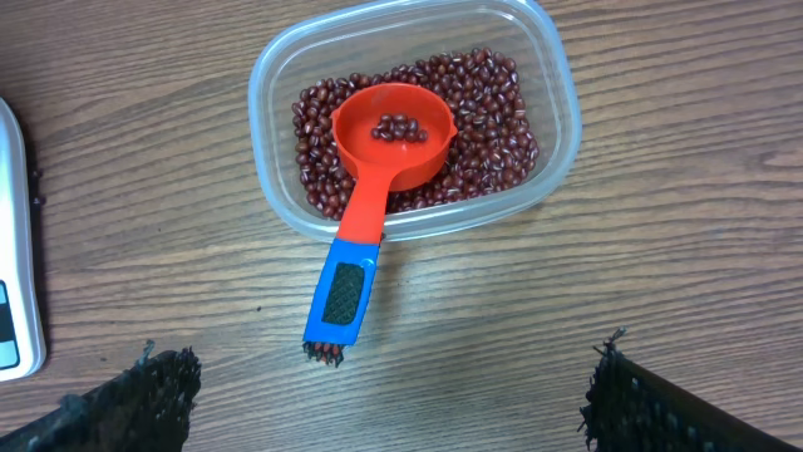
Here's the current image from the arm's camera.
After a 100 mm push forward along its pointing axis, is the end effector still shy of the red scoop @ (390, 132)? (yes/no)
yes
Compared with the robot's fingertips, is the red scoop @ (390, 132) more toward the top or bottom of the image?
top
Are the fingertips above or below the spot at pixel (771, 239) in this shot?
below
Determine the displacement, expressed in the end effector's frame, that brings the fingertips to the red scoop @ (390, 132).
6 mm left / 20 mm up / 171 mm forward
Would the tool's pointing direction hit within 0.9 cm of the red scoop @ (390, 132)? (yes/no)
no
